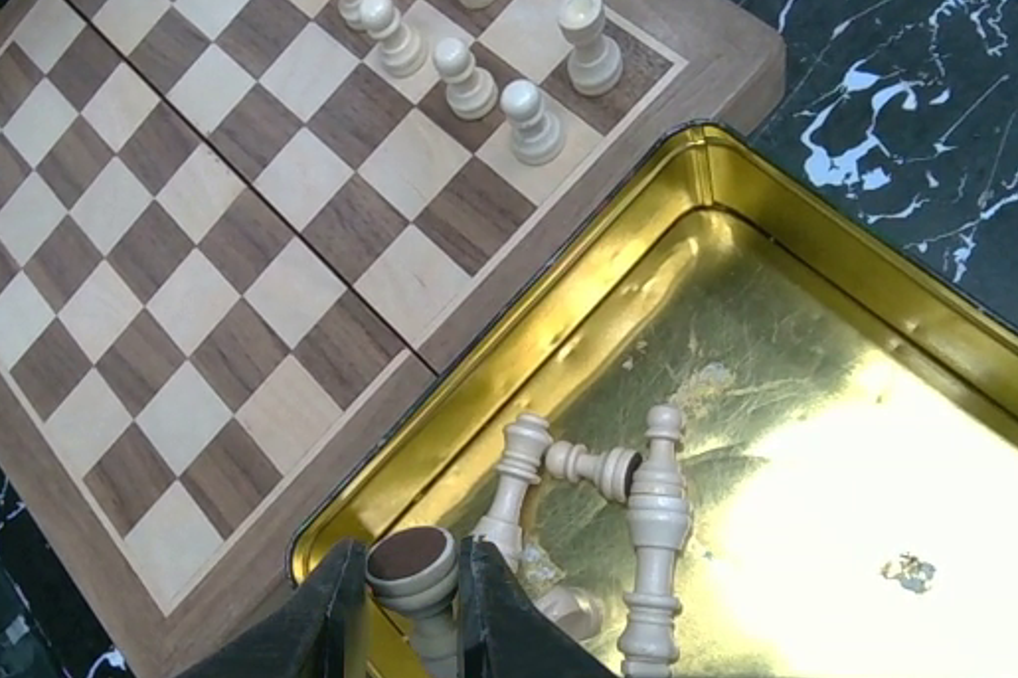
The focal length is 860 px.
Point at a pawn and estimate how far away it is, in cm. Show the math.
Pixel: (534, 123)
Opposite edges: (517, 79), (545, 162)
Apparent size = √((545 - 517)² + (162 - 79)²) = 88 px
Actual size ≈ 2.7 cm
Depth = focal length · actual size / apparent size = 860 · 2.7 / 88 = 26.4 cm
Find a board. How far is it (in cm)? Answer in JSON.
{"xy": [196, 232], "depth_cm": 31.0}
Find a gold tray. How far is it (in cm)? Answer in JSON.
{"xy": [965, 528], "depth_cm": 22.8}
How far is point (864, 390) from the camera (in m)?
0.24
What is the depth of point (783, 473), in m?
0.25
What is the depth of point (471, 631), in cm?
10.0
